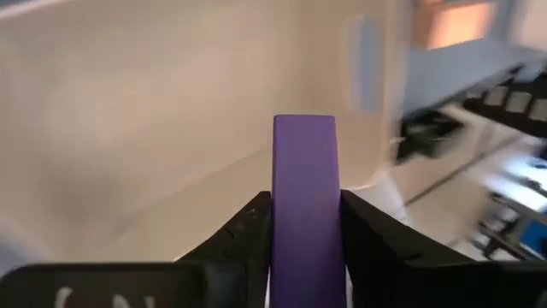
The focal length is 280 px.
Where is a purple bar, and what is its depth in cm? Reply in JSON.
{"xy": [308, 268], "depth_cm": 8.6}
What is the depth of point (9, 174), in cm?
15.6
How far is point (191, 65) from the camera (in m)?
0.172
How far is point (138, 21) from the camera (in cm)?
14.8
